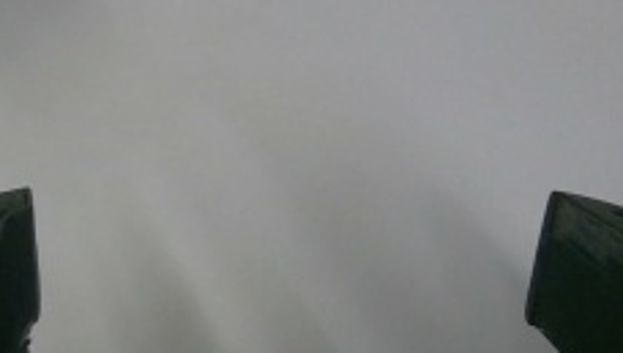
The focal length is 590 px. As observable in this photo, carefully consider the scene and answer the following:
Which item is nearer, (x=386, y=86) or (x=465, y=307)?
(x=465, y=307)

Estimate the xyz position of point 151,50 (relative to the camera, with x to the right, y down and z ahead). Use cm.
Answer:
(-5.6, -4.4, 20.0)

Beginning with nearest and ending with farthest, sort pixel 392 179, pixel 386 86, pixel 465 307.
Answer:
pixel 465 307 < pixel 392 179 < pixel 386 86

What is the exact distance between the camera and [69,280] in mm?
150

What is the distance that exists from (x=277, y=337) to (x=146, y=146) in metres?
0.071

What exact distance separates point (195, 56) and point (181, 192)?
0.184 ft

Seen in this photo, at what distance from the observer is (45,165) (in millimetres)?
170

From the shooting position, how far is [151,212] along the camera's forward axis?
164mm

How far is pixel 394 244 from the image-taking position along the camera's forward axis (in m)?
0.163

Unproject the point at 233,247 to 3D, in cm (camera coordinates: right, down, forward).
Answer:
(-2.2, 1.9, 16.0)

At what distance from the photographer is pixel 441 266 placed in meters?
0.161

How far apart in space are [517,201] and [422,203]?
0.026 metres

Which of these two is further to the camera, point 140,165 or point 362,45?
point 362,45

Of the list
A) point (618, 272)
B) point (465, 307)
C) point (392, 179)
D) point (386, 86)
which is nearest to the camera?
point (618, 272)

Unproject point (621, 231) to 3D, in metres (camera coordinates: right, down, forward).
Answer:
(0.039, 0.007, 0.083)

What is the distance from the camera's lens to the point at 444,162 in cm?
18.0

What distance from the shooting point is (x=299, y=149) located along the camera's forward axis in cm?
18.0

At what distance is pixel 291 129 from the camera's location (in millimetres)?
184

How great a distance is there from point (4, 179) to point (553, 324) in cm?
14.8

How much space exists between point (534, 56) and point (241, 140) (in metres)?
0.101

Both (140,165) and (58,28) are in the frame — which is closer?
(140,165)

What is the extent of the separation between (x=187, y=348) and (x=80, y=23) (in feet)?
0.422

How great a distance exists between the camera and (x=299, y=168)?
0.176 m
